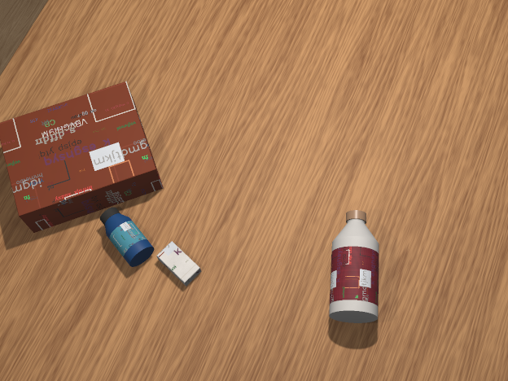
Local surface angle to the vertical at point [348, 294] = 74°
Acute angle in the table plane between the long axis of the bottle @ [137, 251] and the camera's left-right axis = 51°
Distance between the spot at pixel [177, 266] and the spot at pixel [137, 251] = 6.3 cm
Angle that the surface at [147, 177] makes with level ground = 90°
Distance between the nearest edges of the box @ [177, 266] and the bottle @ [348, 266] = 19.1 cm
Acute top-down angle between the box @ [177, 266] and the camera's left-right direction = 44°
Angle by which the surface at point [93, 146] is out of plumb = 90°
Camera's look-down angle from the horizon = 66°
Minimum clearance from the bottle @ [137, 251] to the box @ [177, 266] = 1.0 cm
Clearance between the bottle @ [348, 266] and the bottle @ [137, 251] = 26.3 cm
